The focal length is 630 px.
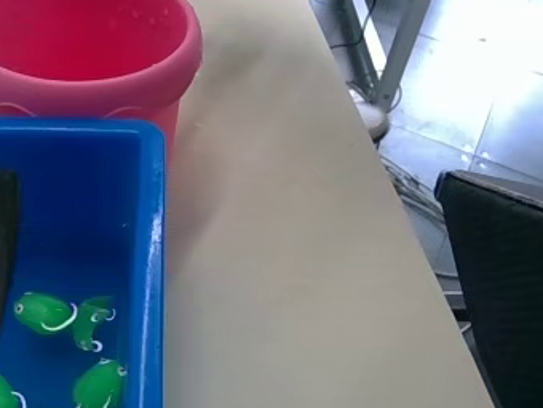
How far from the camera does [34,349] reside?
24.0 cm

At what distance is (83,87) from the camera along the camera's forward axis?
249mm

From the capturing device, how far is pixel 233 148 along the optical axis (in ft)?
1.239

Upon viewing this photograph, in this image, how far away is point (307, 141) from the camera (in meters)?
0.394

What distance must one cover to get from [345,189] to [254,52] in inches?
5.55

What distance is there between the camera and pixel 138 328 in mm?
193

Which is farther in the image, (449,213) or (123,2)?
(123,2)

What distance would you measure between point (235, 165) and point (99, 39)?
103mm

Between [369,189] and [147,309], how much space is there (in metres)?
0.206

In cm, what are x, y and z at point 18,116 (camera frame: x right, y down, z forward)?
(-10.4, -3.6, 24.9)

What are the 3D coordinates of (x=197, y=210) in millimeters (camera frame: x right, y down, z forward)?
(-40, 3, 333)

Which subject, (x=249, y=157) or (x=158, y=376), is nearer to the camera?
(x=158, y=376)

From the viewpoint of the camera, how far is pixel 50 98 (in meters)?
0.246

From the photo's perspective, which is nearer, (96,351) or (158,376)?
(158,376)

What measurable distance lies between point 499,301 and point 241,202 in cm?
26.4

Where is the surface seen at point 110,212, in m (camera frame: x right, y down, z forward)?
(-0.069, 0.003, 0.265)

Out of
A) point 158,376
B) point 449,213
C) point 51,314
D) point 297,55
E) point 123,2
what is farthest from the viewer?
point 297,55

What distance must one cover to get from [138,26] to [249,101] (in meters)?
0.110

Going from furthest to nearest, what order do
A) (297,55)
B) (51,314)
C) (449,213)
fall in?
(297,55) > (51,314) > (449,213)

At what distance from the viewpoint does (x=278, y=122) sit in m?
0.403

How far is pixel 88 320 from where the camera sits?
249mm

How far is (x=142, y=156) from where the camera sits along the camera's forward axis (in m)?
0.243

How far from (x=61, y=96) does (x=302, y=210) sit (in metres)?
0.154
